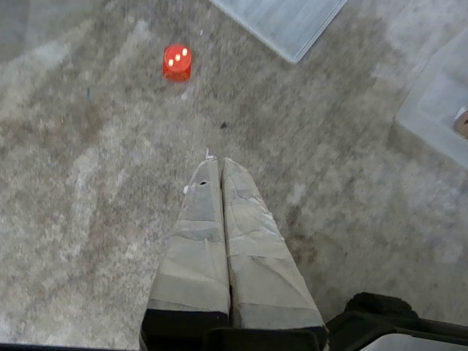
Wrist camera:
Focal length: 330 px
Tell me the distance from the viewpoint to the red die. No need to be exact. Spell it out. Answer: Fifty-five centimetres.
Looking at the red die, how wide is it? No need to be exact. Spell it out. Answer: Five centimetres.
